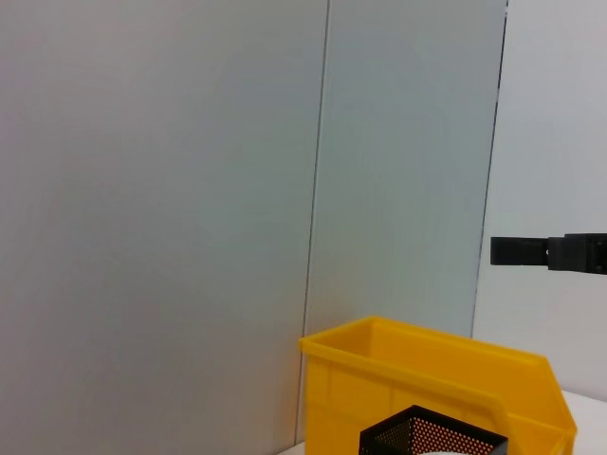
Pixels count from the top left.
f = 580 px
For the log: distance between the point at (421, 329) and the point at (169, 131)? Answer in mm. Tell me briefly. The Euclidean distance from the point at (421, 329) to the point at (169, 131) measures 334 mm.
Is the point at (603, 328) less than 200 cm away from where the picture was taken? yes
